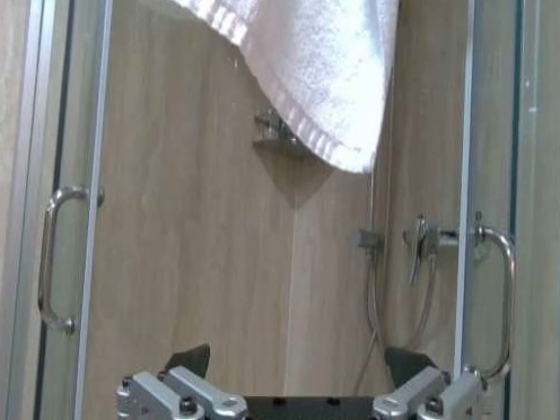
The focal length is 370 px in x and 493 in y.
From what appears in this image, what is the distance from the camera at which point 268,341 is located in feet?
4.100

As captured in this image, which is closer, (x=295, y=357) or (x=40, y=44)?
(x=40, y=44)

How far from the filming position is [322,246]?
1.228m

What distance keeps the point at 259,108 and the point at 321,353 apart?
0.642 metres

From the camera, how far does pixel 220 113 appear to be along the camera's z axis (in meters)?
1.180

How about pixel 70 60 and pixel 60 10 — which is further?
pixel 60 10

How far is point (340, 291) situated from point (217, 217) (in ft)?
1.393

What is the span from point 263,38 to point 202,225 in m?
0.851

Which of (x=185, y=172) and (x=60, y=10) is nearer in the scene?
(x=60, y=10)

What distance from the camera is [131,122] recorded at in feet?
3.279

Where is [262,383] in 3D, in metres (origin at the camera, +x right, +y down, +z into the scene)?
(-0.063, 0.442, 1.226)

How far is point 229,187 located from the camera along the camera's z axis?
3.899ft

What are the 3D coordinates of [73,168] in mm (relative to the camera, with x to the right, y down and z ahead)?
(-302, -45, 533)

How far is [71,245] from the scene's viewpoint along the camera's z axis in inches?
20.15

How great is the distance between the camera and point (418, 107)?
1.002 m

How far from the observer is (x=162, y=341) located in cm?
102.6

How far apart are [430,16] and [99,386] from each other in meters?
1.134
